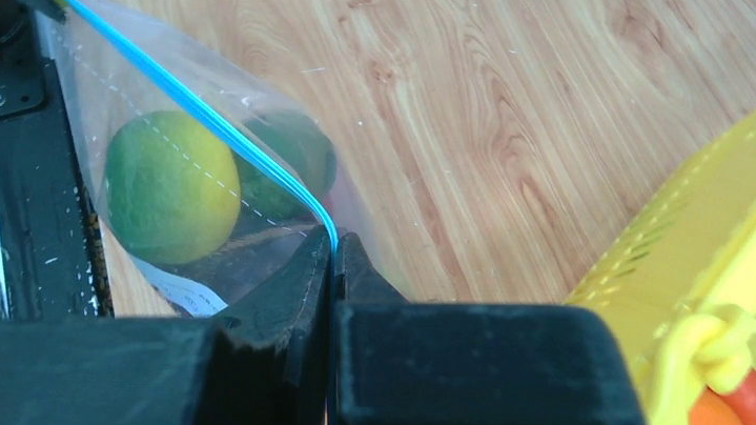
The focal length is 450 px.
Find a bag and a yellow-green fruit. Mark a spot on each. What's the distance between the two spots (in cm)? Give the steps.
Bag: at (215, 175), depth ≈ 19.5 cm
Yellow-green fruit: at (170, 173), depth ≈ 19.9 cm
Gap in the image plane ≈ 2.1 cm
Depth gap = 19.9 - 19.5 = 0.4 cm
Total distance = sqrt(gap in the image plane^2 + depth gap^2) = sqrt(2.1^2 + 0.4^2) = 2.1 cm
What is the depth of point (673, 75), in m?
0.451
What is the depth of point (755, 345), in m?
0.362
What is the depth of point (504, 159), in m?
0.409
